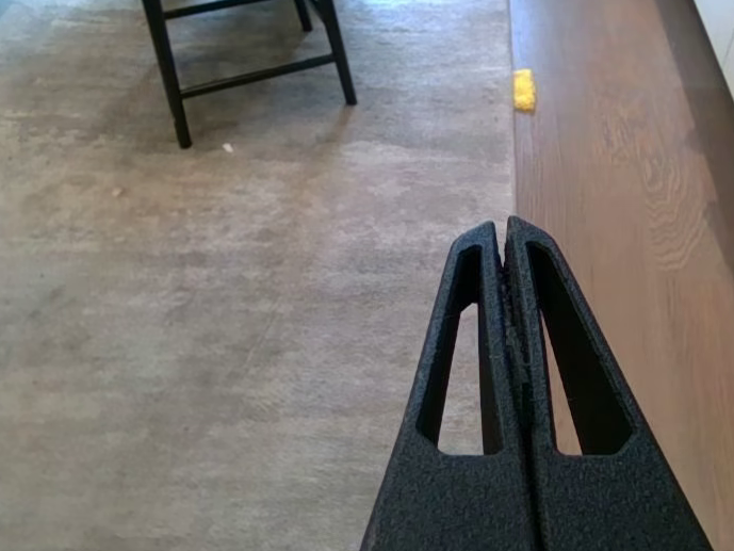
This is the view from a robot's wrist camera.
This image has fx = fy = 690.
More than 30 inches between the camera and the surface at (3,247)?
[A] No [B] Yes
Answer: [B] Yes
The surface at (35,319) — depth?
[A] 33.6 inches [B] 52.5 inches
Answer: [B] 52.5 inches
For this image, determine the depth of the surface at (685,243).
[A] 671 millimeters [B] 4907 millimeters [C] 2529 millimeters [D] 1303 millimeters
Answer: [D] 1303 millimeters
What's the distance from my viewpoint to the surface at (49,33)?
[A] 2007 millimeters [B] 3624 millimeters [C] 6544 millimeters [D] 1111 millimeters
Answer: [A] 2007 millimeters
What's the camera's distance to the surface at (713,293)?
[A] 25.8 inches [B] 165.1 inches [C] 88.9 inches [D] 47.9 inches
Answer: [D] 47.9 inches
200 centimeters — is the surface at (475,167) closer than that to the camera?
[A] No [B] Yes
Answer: [B] Yes
